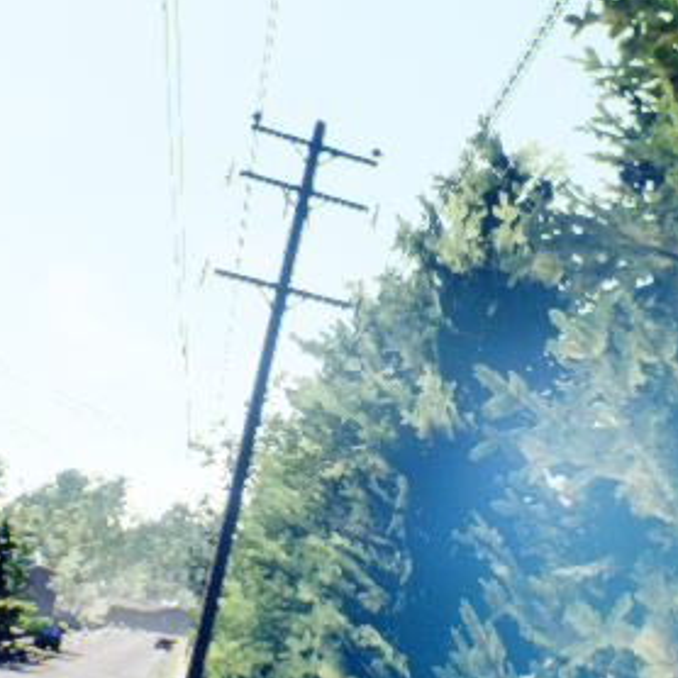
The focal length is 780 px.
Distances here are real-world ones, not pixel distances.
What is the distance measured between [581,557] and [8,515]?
68.8 metres

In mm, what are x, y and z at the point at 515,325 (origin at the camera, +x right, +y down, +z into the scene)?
(2217, -141, 9429)

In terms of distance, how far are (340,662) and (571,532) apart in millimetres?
4579

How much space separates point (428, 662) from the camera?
7447 mm

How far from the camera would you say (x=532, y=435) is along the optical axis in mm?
3557

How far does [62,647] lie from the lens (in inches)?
2778

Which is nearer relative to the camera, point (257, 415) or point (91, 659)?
point (257, 415)

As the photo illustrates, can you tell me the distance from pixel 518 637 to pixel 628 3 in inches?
250

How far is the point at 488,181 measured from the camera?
9881mm

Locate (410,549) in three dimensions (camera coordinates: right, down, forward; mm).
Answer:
(806, 2279, 8156)

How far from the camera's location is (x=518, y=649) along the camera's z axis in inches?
322

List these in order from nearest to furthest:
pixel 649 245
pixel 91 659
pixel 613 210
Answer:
1. pixel 649 245
2. pixel 613 210
3. pixel 91 659

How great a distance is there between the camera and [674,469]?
2.88m

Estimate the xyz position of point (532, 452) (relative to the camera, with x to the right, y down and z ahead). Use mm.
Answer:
(882, 514, 3382)

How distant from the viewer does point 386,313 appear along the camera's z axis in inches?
380

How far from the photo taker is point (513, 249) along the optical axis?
956 cm

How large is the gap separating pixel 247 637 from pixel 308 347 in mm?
9168

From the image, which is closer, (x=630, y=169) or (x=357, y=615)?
(x=630, y=169)

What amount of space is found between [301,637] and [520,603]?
5.86 m

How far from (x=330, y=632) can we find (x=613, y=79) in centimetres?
606

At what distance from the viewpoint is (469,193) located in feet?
33.6

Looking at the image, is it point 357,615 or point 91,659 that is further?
point 91,659

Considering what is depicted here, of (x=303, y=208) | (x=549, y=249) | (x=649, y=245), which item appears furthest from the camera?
(x=303, y=208)
